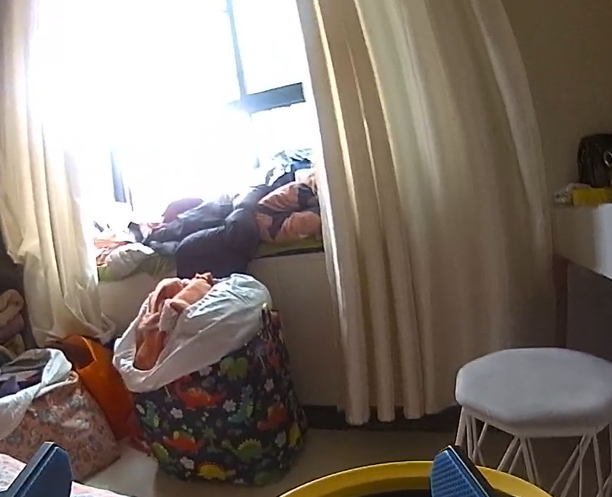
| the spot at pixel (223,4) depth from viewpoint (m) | 2.24 |
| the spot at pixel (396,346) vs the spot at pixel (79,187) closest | spot at pixel (396,346) |
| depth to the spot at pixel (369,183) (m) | 1.25 |
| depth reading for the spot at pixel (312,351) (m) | 1.45 |
